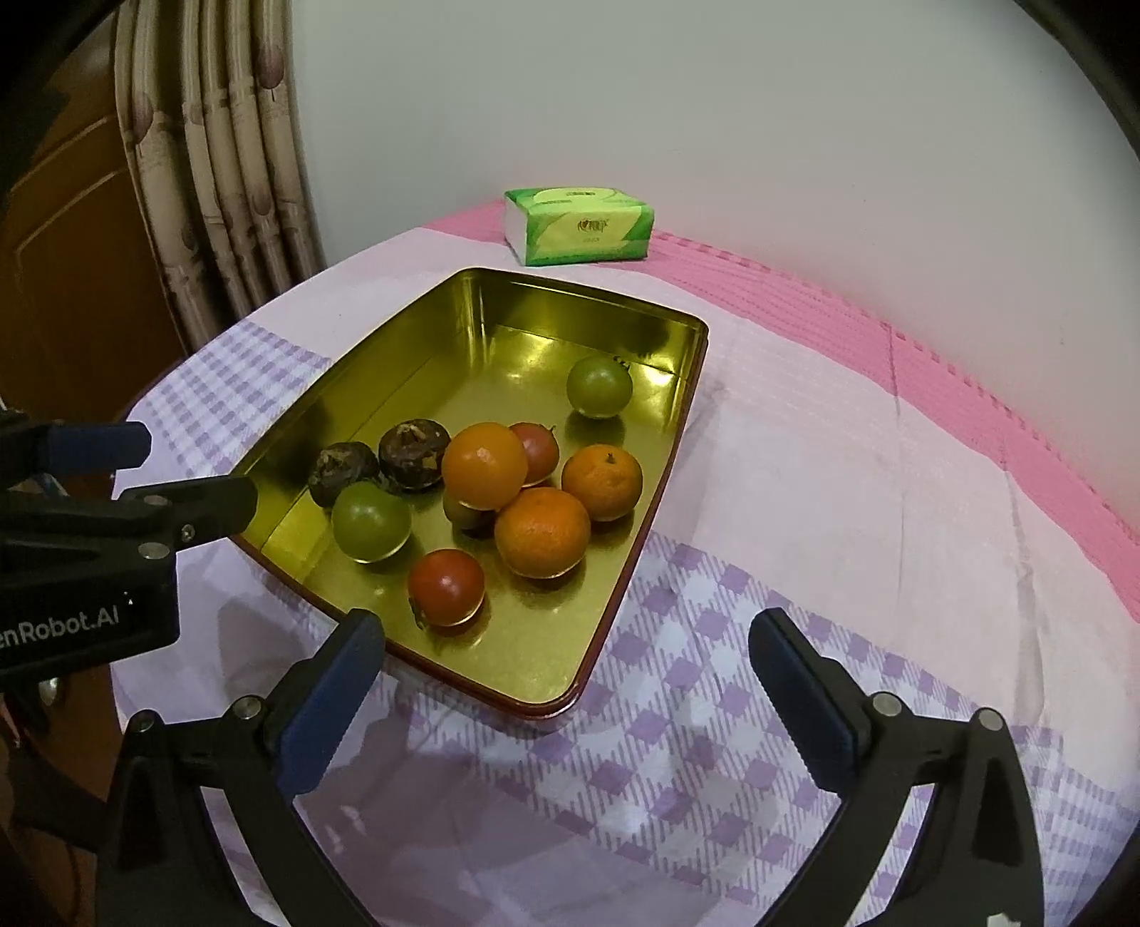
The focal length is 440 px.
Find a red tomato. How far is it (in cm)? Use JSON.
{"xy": [445, 580], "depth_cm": 15.7}
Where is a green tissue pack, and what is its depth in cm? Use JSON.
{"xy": [552, 223], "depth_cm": 34.8}
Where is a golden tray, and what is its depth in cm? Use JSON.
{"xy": [489, 346], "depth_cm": 28.7}
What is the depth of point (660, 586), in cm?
18.6
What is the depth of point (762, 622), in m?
0.09
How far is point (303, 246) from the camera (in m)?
0.85
